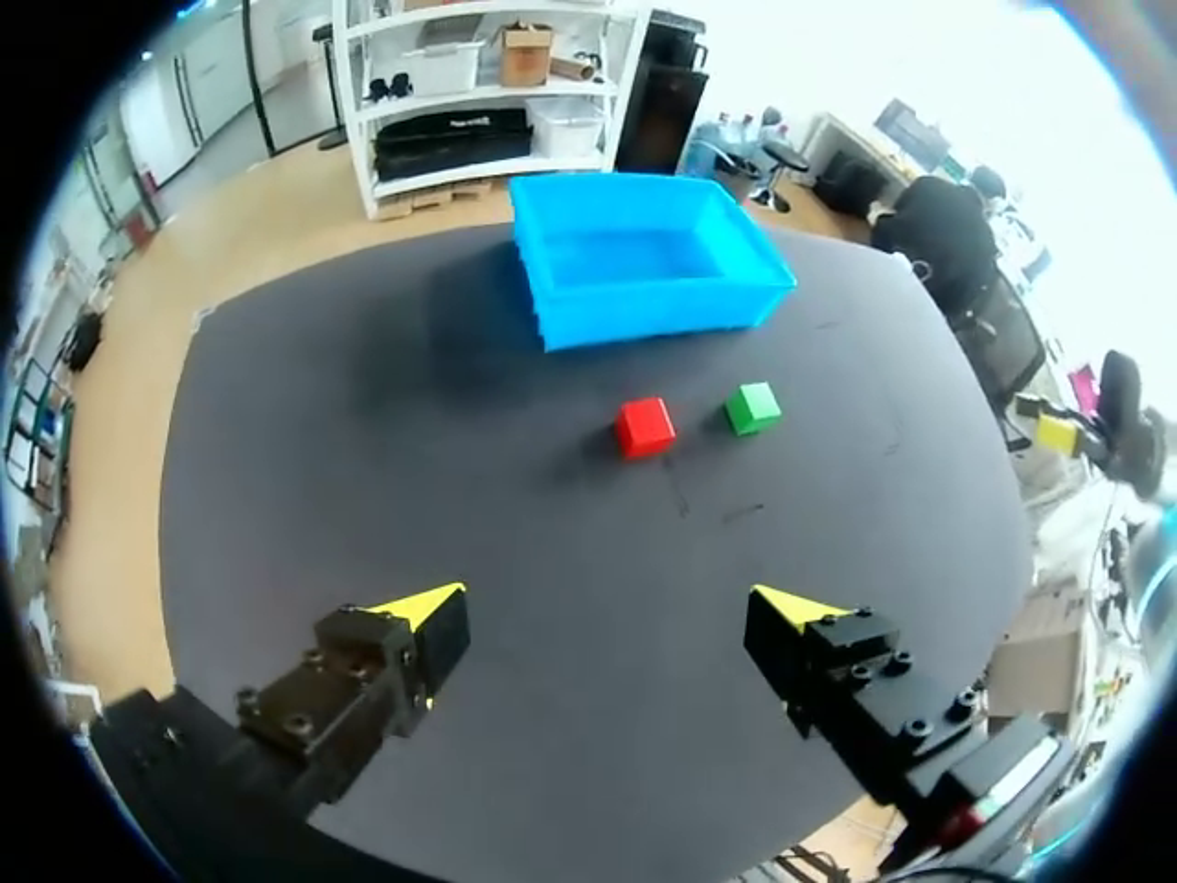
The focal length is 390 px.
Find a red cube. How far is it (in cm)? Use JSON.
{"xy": [644, 422], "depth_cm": 25.9}
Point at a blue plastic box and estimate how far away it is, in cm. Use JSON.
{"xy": [631, 256], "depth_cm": 35.5}
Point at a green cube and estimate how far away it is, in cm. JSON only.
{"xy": [754, 409], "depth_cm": 28.1}
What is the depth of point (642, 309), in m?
0.281
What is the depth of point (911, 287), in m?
0.509
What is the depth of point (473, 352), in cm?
29.1
